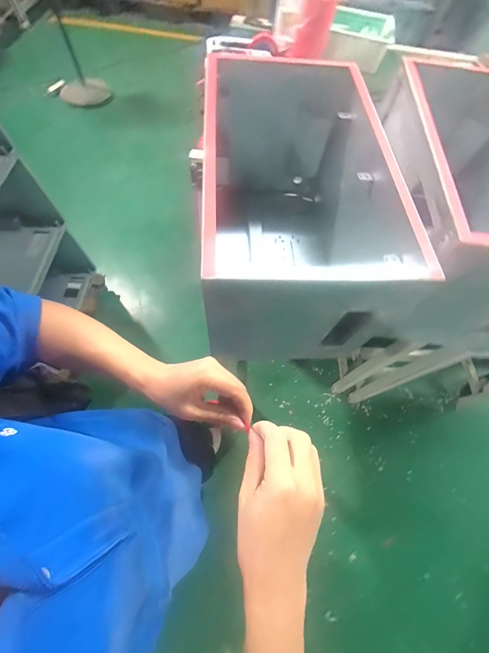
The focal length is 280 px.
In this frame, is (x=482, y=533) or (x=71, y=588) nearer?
(x=71, y=588)

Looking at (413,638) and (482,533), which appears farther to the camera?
(482,533)

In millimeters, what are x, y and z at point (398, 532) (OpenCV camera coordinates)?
(593, 795, 1067)

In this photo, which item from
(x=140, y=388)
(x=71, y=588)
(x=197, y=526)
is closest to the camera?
(x=71, y=588)

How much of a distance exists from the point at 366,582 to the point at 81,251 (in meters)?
1.745

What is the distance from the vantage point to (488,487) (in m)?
1.218

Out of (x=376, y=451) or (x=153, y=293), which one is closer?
(x=376, y=451)

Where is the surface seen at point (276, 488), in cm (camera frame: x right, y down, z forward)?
(2.3, 11.6, 19.9)

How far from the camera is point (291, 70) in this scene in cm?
56.5

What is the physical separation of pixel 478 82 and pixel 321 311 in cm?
78.5

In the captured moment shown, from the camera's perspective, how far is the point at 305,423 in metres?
1.263

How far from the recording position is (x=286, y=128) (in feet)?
2.191

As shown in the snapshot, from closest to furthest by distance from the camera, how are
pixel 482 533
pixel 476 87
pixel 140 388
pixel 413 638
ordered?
1. pixel 140 388
2. pixel 476 87
3. pixel 413 638
4. pixel 482 533

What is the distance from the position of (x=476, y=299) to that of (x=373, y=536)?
104.1cm

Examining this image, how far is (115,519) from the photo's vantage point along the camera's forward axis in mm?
228

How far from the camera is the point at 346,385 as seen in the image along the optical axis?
3.870ft

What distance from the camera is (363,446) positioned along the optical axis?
123.5cm

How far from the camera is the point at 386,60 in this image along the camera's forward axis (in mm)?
1153

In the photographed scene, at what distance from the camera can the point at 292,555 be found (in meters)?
0.185

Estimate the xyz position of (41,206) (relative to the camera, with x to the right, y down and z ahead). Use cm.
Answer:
(-74.7, -44.2, 102.3)

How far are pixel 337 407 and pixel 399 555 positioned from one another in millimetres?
558

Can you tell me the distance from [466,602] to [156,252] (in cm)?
208.6

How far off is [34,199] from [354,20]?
1.530 meters
